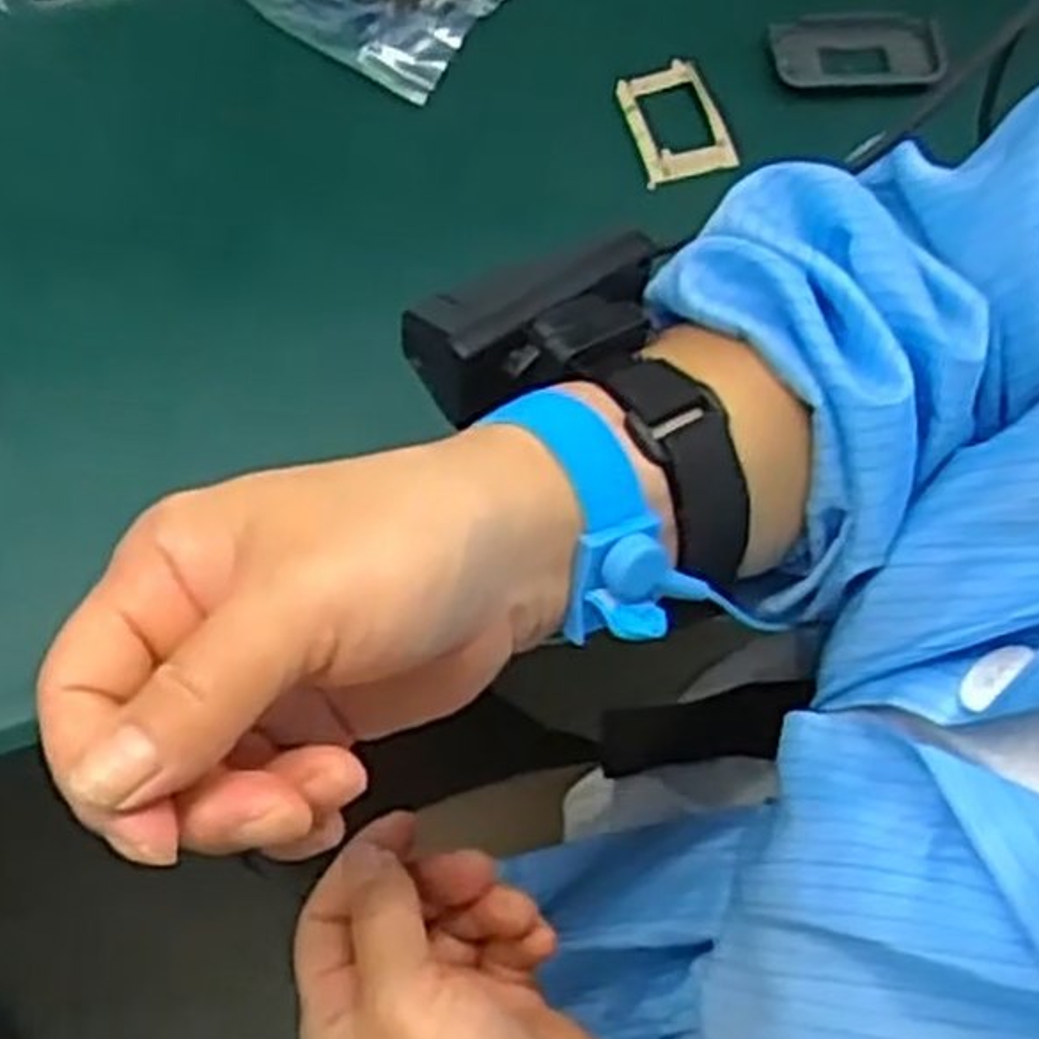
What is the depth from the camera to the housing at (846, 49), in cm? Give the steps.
Edge pixels: (768, 55), (945, 52)
Real size across the line of sight: about 7.9 cm
Apparent size = sqrt((945 - 768)^2 + (55 - 52)^2) = 177 px
Focal length: about 1340 px
Distance = focal length * real size / apparent size = 1340 * 7.9 / 177 = 59.8 cm
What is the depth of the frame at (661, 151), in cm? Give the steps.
Edge pixels: (657, 69), (698, 179)
Real size across the line of sight: about 5.1 cm
Apparent size = sqrt((698 - 657)^2 + (179 - 69)^2) = 117 px
Distance = focal length * real size / apparent size = 1340 * 5.1 / 117 = 58.4 cm
